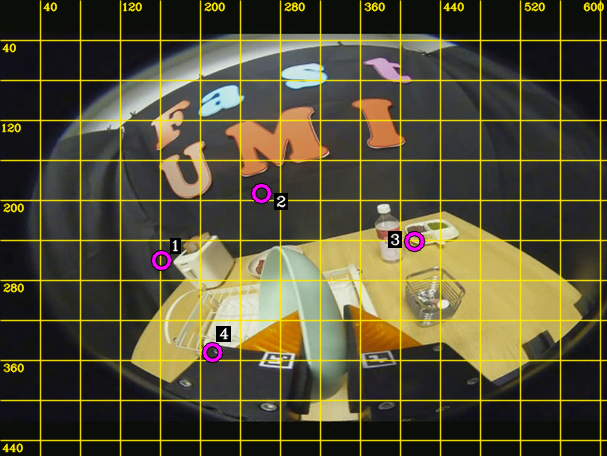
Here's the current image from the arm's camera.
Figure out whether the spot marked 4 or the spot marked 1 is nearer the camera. spot marked 4
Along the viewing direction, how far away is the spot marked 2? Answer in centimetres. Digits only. 75.1
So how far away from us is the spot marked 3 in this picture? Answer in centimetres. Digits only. 53.4
